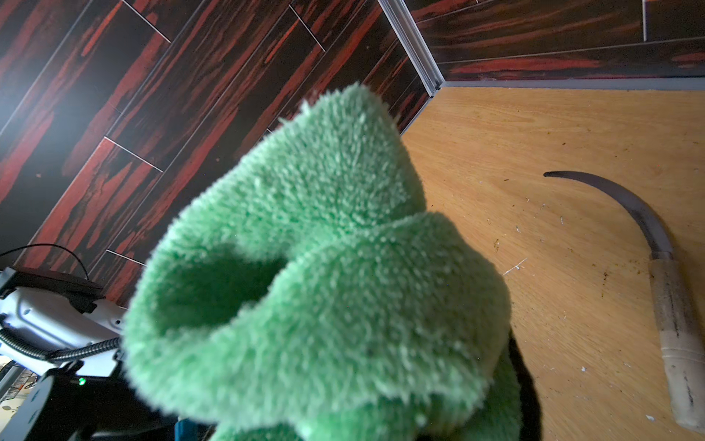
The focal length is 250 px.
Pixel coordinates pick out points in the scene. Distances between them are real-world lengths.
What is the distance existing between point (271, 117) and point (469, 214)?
0.504 m

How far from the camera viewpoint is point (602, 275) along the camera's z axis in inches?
10.74

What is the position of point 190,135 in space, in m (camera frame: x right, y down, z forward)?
(-0.379, -0.178, 0.565)

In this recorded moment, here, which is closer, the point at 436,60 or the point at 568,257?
the point at 568,257

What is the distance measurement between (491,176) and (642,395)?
0.308m

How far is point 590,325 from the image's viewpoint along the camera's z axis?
25.9cm

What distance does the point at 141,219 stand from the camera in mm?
594

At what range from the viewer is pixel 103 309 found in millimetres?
358

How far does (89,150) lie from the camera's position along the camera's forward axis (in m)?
0.505

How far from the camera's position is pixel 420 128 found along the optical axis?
653mm

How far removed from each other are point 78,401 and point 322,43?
2.205 ft

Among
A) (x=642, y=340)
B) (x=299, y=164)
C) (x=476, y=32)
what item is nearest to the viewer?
(x=299, y=164)

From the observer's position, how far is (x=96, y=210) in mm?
552

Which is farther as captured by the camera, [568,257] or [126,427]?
[568,257]

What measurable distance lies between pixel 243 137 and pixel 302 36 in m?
0.260

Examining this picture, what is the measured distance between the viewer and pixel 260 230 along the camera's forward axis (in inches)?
2.10

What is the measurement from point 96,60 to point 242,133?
0.872 ft

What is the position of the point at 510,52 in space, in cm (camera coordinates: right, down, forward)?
(30.9, -30.8, 49.0)

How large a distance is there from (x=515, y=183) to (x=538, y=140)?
0.274ft

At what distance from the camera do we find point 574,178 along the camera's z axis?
0.344 m

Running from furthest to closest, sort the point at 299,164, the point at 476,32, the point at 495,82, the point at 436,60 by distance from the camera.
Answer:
the point at 436,60 > the point at 495,82 > the point at 476,32 > the point at 299,164

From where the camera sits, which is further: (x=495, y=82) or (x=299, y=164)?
(x=495, y=82)

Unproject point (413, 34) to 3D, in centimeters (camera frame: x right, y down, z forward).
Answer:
(15.3, -45.1, 64.9)
